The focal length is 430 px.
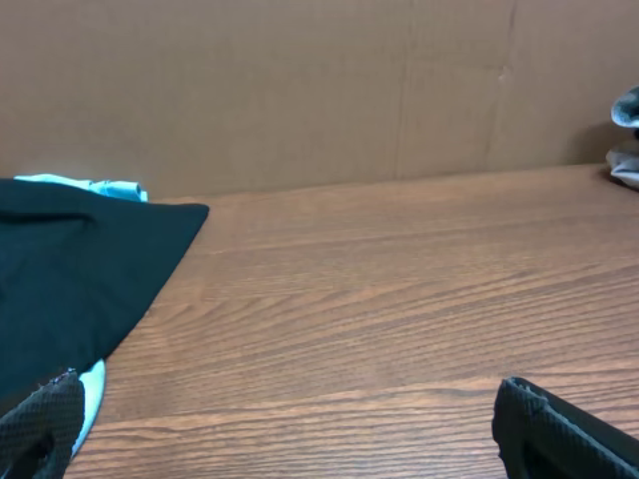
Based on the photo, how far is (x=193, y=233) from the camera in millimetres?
499

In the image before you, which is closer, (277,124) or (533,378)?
(533,378)

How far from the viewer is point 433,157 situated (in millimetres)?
640

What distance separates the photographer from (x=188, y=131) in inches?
21.63

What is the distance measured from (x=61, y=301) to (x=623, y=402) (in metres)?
0.442

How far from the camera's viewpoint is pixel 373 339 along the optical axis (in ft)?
1.162

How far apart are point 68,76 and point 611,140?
0.772 m

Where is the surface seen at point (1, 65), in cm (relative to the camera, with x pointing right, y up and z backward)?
(-36.5, 20.0, -47.0)

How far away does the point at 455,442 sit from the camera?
275mm

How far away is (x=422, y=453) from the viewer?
26.8 cm

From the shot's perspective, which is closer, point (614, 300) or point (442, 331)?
point (442, 331)

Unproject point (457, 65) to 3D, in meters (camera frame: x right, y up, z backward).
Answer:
(0.179, 0.228, -0.578)

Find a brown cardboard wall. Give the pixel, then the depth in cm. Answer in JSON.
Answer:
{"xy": [262, 80], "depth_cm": 53.4}

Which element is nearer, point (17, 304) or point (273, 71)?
point (17, 304)

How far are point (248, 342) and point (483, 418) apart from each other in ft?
0.592

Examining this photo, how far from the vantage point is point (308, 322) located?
14.68 inches

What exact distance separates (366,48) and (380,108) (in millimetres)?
79

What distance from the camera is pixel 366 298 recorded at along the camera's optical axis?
40.1cm
